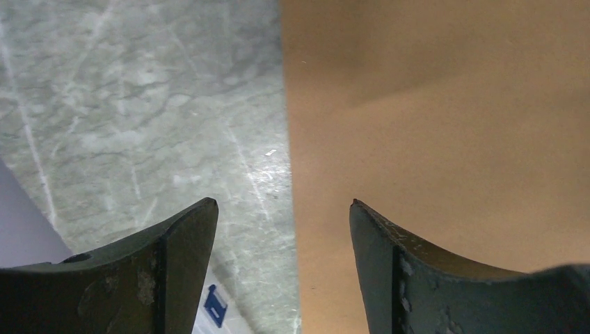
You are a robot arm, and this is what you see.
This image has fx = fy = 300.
Compute the distance along the gripper's forward axis from the finger tips to the brown backing board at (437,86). Use meters.
=> 0.083 metres
By how much, and which way, is the brown backing board off to the side of the gripper? Use meters.
=> 0.097 metres right
